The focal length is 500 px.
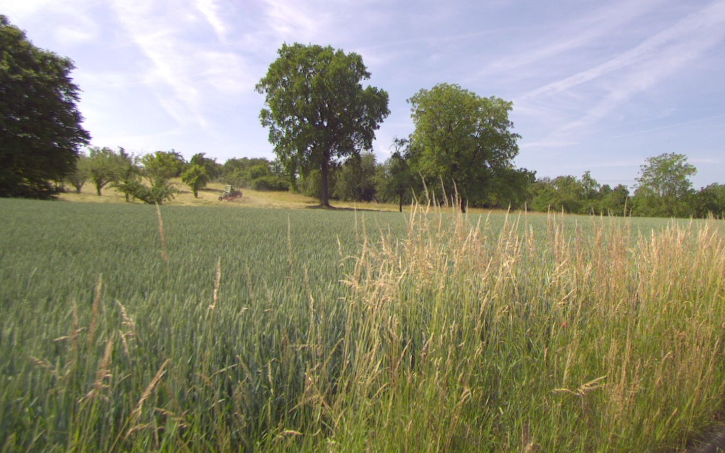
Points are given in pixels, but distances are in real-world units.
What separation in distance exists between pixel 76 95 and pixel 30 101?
5.07m

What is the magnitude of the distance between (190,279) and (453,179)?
5490 cm

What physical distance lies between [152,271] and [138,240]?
12.7ft

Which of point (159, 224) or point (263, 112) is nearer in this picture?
point (159, 224)

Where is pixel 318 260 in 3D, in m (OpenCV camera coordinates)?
(-0.50, 0.38, 5.85)

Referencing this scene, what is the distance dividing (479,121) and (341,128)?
17.4 metres

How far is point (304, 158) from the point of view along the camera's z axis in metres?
62.0

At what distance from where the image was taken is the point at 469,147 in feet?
179

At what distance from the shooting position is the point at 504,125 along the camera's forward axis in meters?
55.9

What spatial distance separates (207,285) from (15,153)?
35586 millimetres

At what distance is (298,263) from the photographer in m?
5.77

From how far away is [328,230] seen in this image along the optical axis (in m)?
11.6

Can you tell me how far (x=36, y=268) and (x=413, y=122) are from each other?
192 feet

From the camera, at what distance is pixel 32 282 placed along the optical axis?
359 cm

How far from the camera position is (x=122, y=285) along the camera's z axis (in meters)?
3.88

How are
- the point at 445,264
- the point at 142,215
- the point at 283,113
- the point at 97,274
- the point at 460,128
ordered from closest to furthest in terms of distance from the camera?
the point at 97,274
the point at 445,264
the point at 142,215
the point at 460,128
the point at 283,113

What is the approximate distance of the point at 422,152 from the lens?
58035 mm

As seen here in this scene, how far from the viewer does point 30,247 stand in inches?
258

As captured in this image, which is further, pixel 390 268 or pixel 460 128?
pixel 460 128

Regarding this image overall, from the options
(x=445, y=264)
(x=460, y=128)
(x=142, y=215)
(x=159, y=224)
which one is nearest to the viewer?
(x=445, y=264)

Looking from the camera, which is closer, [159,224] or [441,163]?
[159,224]

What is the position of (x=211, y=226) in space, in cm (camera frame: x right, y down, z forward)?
(-307, -1, 1039)

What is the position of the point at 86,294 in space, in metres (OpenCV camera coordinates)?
(-1.97, 0.46, 3.67)
